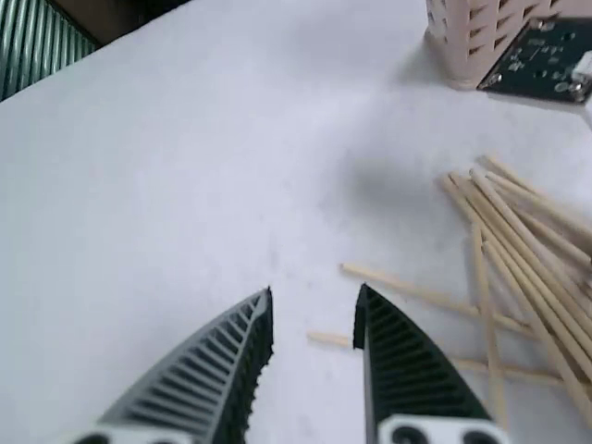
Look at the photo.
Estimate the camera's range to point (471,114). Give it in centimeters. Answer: 25.6cm from the camera.
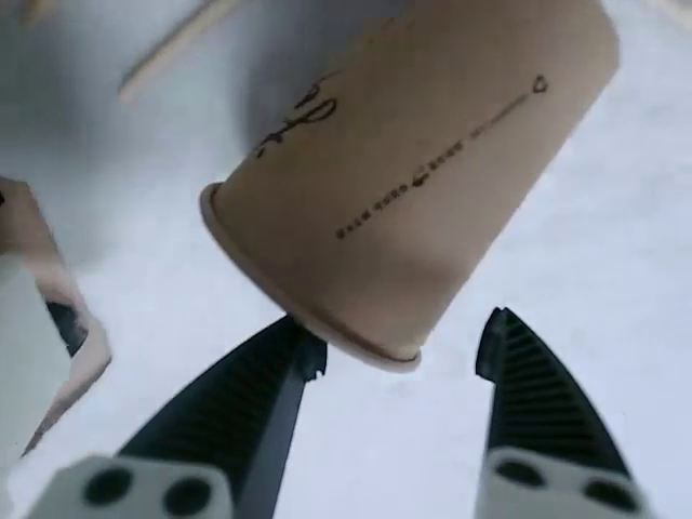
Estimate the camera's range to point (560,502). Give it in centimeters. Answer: 7.1cm from the camera.
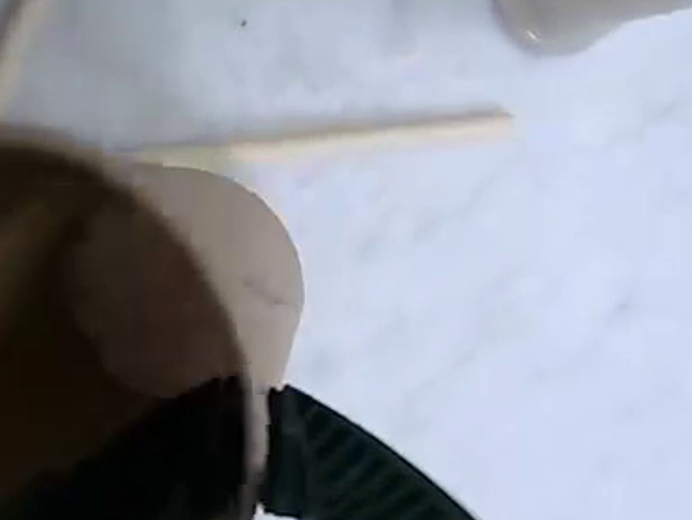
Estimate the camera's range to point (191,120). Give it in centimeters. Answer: 20.0cm from the camera.
